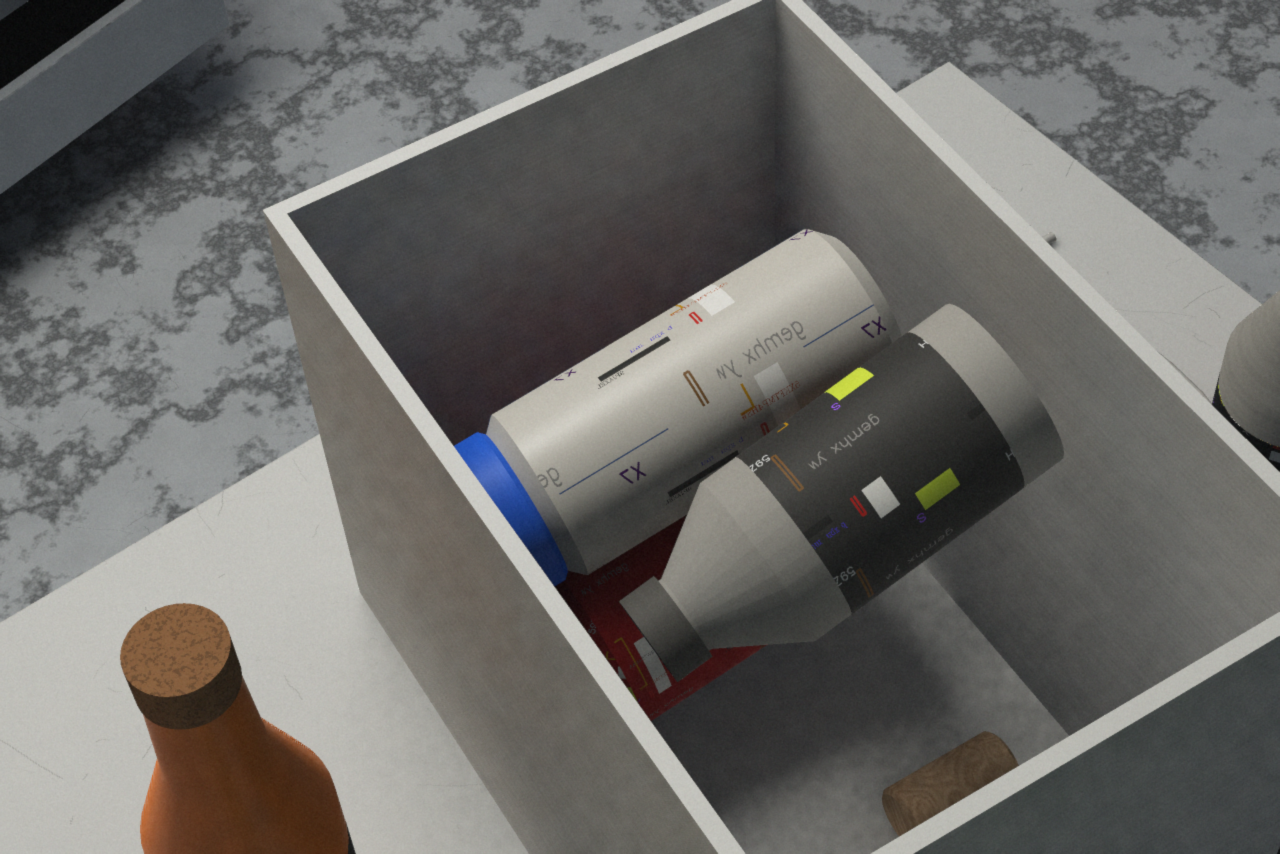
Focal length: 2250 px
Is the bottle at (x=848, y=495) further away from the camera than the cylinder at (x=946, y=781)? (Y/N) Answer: N
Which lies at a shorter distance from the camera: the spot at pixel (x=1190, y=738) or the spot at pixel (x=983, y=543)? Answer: spot at pixel (x=1190, y=738)
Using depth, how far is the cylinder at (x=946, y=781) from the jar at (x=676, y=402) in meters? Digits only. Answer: 0.185
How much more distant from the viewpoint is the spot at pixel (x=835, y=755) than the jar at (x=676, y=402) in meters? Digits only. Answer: 0.118
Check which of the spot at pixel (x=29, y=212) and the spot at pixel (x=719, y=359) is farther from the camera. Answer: spot at pixel (x=29, y=212)
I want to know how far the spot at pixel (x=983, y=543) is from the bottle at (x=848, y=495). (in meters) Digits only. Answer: 0.191
